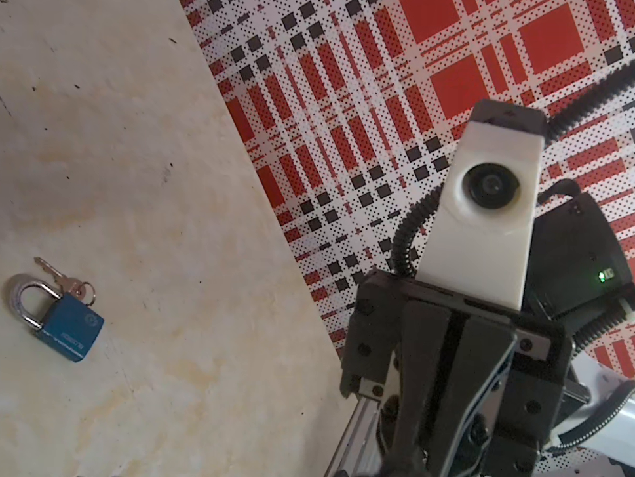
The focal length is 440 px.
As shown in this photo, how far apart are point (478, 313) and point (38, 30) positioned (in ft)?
1.543

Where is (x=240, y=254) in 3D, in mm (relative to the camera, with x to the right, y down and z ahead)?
(-94, 21, 599)

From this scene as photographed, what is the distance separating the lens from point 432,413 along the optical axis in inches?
5.78

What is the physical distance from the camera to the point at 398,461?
92 mm

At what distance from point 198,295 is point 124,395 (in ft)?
0.447

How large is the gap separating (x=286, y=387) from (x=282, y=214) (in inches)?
12.06

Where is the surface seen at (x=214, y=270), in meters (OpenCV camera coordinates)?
(-0.114, 0.036, 0.542)

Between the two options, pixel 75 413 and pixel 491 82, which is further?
pixel 491 82

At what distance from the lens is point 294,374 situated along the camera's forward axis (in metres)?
0.604

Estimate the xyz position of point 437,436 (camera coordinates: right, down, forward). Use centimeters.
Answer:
(3.9, 6.0, 13.7)

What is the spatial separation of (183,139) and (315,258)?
11.71 inches

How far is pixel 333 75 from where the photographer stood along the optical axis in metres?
0.713

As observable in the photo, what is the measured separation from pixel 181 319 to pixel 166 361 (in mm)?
47

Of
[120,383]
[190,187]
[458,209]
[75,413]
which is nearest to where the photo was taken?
[458,209]

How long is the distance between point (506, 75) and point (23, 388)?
642 mm

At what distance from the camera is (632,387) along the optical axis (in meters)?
0.305

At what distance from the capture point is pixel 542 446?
0.604 ft

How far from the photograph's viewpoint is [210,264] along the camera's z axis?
540mm

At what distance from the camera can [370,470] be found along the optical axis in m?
0.677

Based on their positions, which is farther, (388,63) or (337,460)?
(388,63)

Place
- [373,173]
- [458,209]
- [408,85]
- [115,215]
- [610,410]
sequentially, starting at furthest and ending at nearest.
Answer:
[373,173] > [408,85] > [115,215] > [610,410] > [458,209]

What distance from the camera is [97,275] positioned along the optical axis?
41.0 centimetres

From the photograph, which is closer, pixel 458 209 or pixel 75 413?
pixel 458 209
